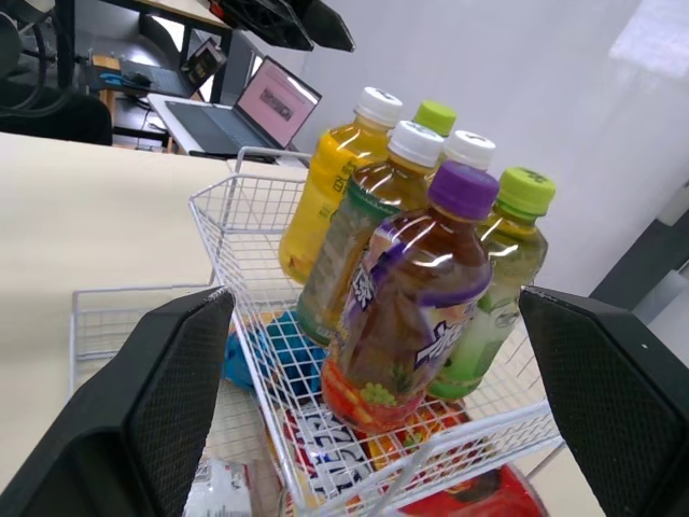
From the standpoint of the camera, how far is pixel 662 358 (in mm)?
66

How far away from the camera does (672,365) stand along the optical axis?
65mm

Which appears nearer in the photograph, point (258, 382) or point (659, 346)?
point (659, 346)

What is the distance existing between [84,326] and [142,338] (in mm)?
406

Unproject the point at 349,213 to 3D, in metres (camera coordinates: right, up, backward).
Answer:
(0.002, 0.027, -0.249)

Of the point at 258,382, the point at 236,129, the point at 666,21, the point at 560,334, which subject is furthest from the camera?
the point at 236,129

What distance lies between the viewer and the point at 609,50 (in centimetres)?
72.2

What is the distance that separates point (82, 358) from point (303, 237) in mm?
235

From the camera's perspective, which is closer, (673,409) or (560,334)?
(673,409)

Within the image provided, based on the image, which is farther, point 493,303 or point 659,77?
point 659,77

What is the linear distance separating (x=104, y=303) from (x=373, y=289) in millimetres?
354

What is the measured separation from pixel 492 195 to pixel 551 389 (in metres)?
0.114

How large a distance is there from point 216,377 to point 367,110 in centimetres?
24.9

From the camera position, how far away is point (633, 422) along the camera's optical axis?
64 millimetres

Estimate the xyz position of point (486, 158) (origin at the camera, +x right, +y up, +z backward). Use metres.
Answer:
(0.094, 0.068, -0.281)

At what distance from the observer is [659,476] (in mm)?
61

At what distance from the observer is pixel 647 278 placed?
0.678 m

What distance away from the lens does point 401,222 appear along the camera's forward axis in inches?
8.10

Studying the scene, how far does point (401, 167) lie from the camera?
9.58 inches

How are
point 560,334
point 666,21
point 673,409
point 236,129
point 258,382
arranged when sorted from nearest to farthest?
1. point 673,409
2. point 560,334
3. point 258,382
4. point 666,21
5. point 236,129

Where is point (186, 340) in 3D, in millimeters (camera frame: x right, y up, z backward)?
(-28, -14, -74)

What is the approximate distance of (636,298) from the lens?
27.29 inches

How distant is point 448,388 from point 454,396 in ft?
0.035
